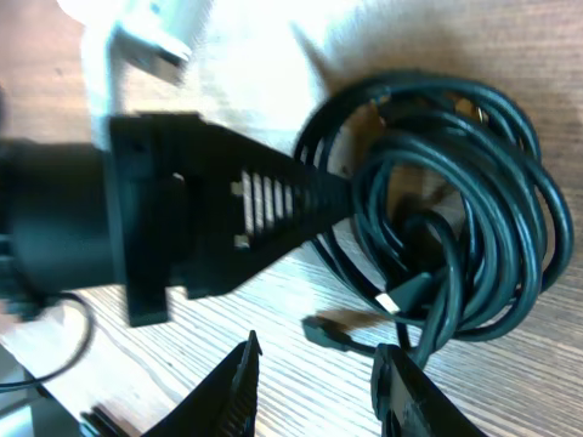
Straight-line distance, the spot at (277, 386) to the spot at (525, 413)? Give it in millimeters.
160 millimeters
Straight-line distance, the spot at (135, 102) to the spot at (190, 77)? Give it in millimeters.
75 millimeters
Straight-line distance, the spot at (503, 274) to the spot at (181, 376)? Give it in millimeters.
304 millimeters
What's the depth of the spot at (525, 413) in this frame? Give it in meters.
0.171 meters
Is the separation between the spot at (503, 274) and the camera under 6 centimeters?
no
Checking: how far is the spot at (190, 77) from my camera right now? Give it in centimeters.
28.0 centimeters
